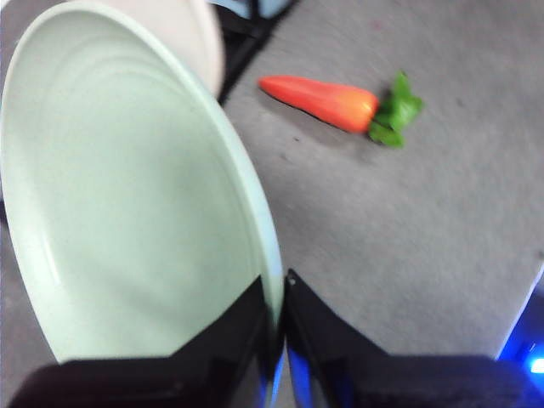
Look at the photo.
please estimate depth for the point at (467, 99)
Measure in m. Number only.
0.379

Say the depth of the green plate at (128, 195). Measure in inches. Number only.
7.0

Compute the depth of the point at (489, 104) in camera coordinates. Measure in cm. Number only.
37.2

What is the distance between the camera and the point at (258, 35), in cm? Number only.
43.2

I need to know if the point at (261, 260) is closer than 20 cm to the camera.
Yes

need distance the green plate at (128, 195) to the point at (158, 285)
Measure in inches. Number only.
1.7

